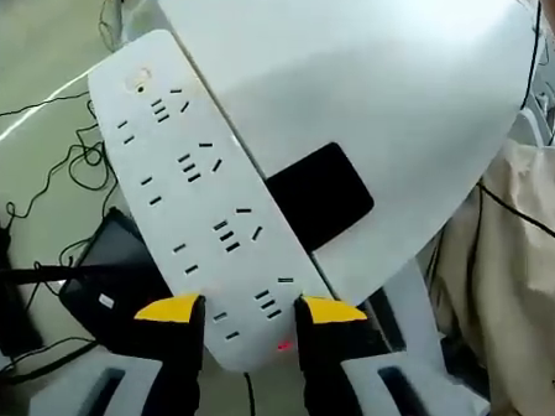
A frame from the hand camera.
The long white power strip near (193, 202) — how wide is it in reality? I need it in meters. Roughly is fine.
Around 0.07m

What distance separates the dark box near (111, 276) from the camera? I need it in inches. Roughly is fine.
Around 29in

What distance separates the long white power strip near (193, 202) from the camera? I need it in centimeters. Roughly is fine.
Around 13cm

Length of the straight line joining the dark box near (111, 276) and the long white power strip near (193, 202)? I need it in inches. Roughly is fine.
Around 31in

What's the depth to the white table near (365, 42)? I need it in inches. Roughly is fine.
Around 7in

